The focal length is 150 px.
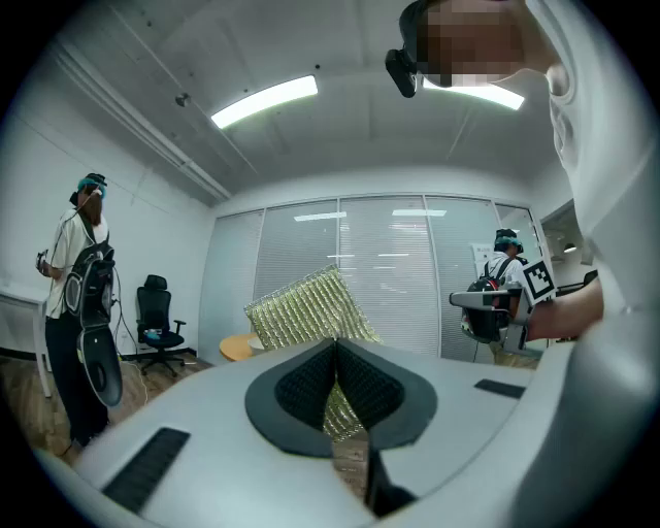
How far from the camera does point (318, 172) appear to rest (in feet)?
7.436

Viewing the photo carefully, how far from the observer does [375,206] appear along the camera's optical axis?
196.2 cm

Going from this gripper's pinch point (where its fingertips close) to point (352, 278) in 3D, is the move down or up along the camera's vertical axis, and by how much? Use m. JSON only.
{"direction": "down", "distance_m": 0.134}

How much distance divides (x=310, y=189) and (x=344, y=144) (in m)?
1.108

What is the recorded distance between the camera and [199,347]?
1.957 meters

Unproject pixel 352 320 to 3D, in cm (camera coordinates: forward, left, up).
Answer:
(12.7, -1.8, -4.9)

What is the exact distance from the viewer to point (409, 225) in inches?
71.33

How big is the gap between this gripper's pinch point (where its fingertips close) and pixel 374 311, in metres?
1.672

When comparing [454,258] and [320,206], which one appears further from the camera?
[320,206]

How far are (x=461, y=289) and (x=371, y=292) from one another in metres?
1.095

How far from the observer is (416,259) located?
1.694m

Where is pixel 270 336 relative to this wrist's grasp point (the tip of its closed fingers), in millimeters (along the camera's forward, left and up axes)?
(11, 59, -10)

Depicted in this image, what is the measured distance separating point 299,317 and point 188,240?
10.360 ft

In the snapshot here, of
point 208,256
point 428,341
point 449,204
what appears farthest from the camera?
point 208,256

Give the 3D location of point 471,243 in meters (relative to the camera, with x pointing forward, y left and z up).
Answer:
(1.592, -1.806, 0.243)

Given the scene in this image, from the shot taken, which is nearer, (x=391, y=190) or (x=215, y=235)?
(x=391, y=190)

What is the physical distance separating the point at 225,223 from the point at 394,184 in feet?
9.383

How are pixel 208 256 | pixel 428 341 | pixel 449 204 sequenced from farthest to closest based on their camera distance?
pixel 208 256 > pixel 449 204 > pixel 428 341

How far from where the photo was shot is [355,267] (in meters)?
1.807

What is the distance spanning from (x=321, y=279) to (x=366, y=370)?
0.081 m

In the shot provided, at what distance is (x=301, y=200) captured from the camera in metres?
2.170

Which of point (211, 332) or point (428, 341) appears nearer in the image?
point (428, 341)

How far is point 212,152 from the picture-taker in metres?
2.168

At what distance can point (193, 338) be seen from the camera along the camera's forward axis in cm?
195.2

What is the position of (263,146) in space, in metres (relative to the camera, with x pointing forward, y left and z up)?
(2.489, 1.321, 2.269)

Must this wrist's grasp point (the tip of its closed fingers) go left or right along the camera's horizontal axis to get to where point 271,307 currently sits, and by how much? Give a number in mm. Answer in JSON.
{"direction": "left", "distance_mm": 60}

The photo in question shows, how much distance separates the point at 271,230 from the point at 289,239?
1.159 ft
